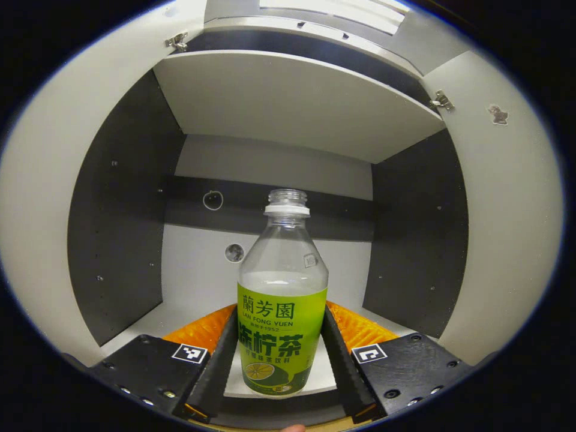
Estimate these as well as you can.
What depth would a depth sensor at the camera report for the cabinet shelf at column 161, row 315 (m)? About 0.264 meters.
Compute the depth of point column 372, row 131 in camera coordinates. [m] About 0.312 meters.
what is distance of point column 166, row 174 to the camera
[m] About 0.309 meters.
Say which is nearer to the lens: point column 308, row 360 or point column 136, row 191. Point column 308, row 360.
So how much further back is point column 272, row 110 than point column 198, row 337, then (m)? About 0.203 meters.
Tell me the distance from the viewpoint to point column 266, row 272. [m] About 0.101 meters.
